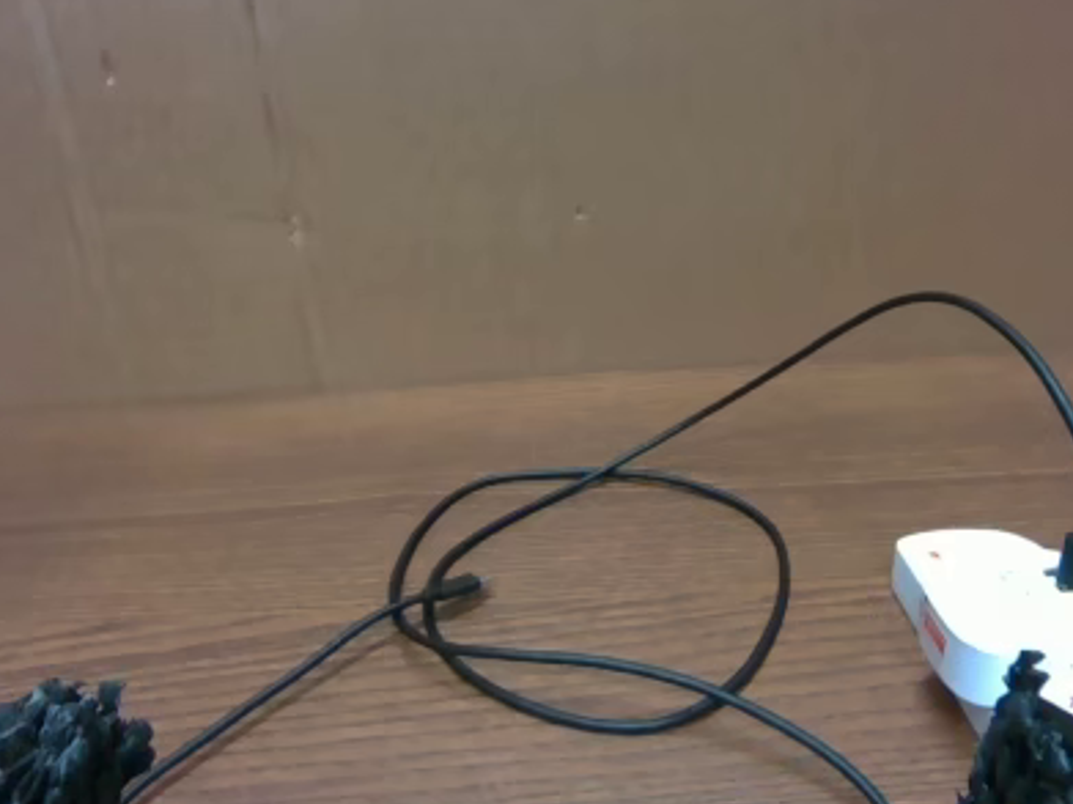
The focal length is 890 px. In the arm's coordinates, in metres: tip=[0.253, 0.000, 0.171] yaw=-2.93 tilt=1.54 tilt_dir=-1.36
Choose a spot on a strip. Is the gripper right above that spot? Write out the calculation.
Strip: pixel (1057, 637)
Going straight down, the gripper lands: below the image
Offset right in the image ≈ 0.154 m
Offset up in the image ≈ 0.154 m
Image right, in the arm's axes = (cos(yaw), sin(yaw)) = (cos(-2.93), sin(-2.93)) = (-0.978, -0.210)
Image up, in the arm's axes = (-sin(yaw), cos(yaw)) = (0.210, -0.978)
Move = offset right × image right + offset up × image up = 0.154 × (-0.978, -0.210) + 0.154 × (0.210, -0.978) = (-0.118, -0.183) m
Goal = tip + move = (0.253, 0.000) + (-0.118, -0.183) = (0.135, -0.183) m
Distance to move = √((-0.118)² + (-0.183)²) = 0.218 m
Lined up (within 0.02 m)? 0.218 ≥ 0.02, so no
